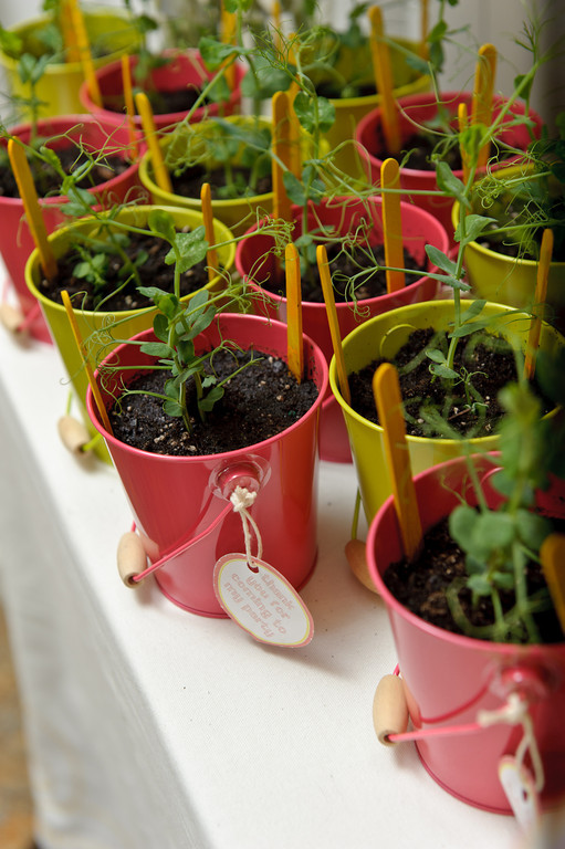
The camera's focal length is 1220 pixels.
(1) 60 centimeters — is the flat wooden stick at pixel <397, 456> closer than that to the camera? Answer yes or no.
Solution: yes
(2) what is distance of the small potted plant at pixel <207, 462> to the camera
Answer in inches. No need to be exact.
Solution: I'd say 19 inches.
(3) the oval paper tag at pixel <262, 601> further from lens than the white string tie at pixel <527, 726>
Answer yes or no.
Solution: yes
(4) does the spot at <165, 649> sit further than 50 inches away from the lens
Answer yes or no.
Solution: no
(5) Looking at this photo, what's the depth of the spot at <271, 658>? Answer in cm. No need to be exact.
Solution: The depth is 53 centimeters.
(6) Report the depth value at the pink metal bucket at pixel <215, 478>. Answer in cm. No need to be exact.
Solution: 50 centimeters.
